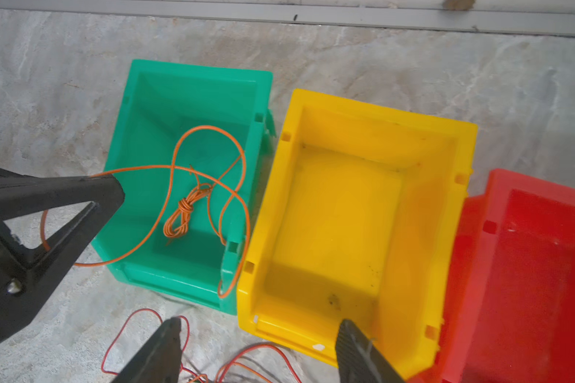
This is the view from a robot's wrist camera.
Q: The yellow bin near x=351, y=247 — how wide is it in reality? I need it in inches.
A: The yellow bin near x=351, y=247 is approximately 4.9 inches in width.
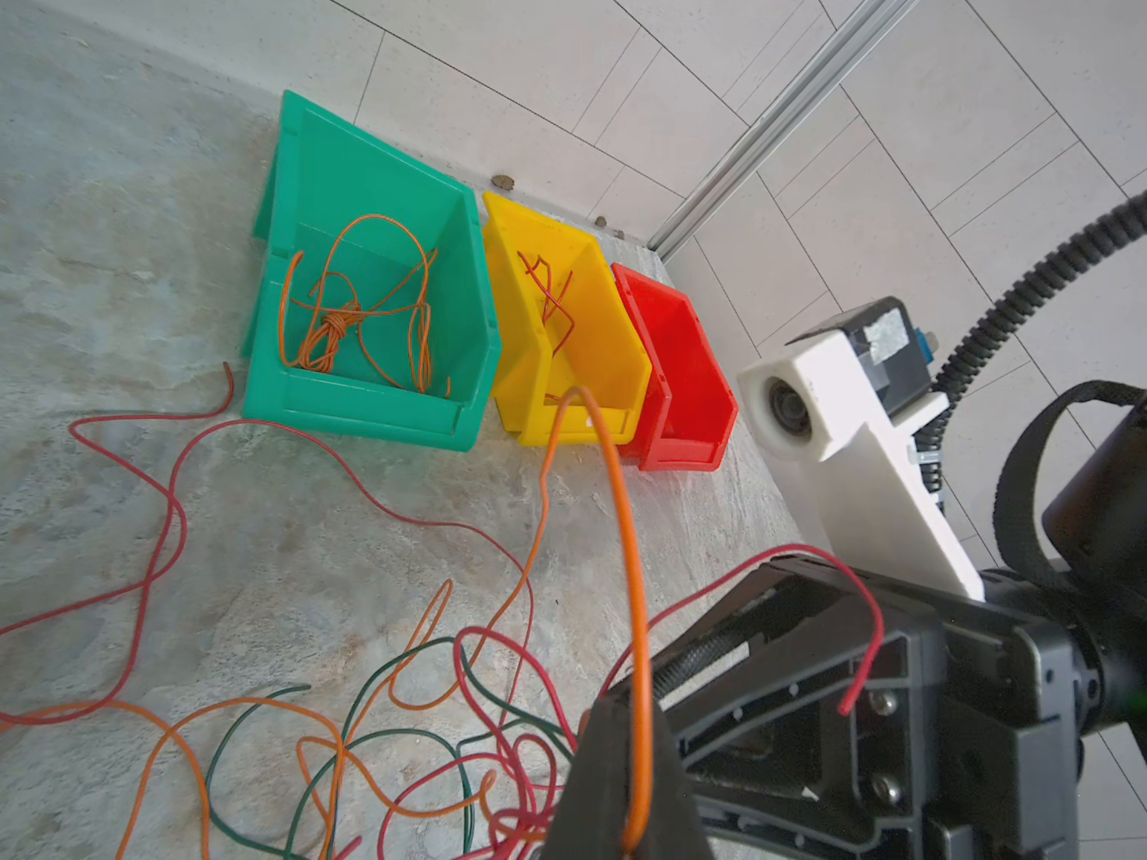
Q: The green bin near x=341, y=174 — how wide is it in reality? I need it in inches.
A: The green bin near x=341, y=174 is approximately 4.6 inches in width.
